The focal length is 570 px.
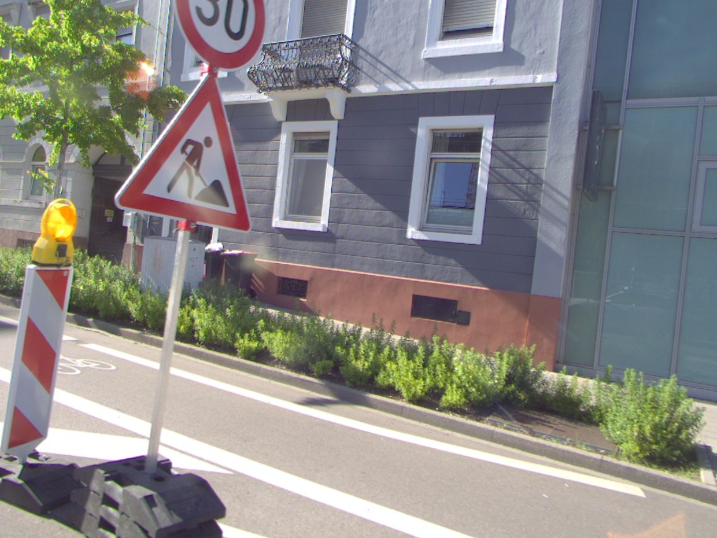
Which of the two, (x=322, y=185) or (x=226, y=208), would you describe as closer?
(x=226, y=208)

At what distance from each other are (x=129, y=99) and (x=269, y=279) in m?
4.70

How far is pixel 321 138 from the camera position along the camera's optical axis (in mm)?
12678

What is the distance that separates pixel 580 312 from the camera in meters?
10.2

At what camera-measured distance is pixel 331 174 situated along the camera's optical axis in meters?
12.3

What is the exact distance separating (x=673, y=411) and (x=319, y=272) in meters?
7.61

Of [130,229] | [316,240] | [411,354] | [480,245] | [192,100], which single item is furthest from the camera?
[130,229]

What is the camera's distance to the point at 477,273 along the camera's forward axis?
35.4ft

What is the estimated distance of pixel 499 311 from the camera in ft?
34.6

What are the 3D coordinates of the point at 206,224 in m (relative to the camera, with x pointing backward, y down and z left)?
(-2.77, -0.21, 0.75)

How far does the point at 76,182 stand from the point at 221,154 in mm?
16002

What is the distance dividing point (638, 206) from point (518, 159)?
6.91 feet

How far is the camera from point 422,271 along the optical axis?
11293 mm

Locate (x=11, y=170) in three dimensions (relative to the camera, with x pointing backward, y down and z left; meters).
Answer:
(-18.07, -3.09, 11.38)

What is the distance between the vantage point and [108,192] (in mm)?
17691

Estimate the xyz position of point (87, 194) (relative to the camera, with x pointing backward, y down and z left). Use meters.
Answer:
(-17.00, -2.19, 8.31)

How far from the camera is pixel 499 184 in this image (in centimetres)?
1065

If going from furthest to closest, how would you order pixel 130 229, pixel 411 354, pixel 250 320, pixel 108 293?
pixel 130 229, pixel 108 293, pixel 250 320, pixel 411 354

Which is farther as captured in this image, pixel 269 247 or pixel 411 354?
pixel 269 247

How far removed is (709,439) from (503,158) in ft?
18.0

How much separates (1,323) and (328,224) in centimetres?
647

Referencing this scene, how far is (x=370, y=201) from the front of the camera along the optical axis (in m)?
11.9

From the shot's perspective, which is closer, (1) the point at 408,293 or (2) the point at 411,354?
(2) the point at 411,354
